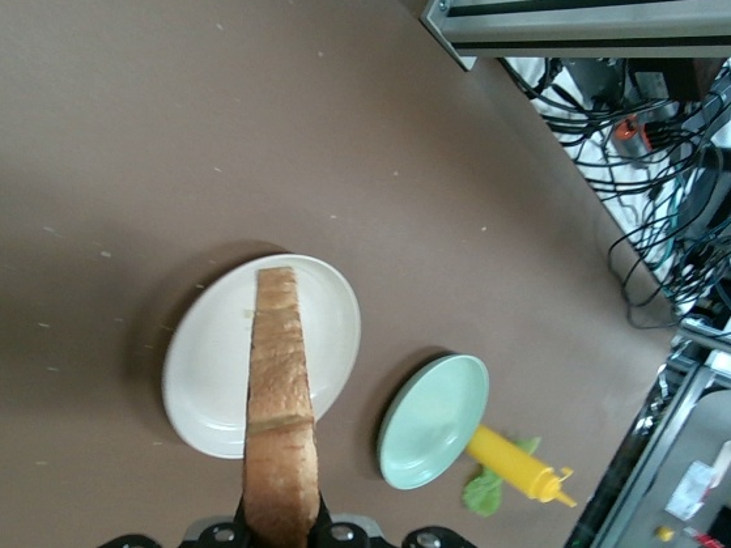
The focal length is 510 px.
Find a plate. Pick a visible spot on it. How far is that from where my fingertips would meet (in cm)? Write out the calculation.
Where the fingertips would meet: at (285, 495), depth ≈ 16.4 cm
Plate: at (436, 412), depth ≈ 68.9 cm
Forward = object depth - fingertip depth = 68.9 - 16.4 = 52.5 cm
Right of the fingertips ≈ 17.2 cm
Down from the fingertips ≈ 8.6 cm
Distance = √(forward² + right² + down²) = √(52.5² + 17.2² + 8.6²) = 55.9 cm
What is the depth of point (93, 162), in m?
0.329
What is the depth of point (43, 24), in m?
0.287
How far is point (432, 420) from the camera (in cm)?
68.9
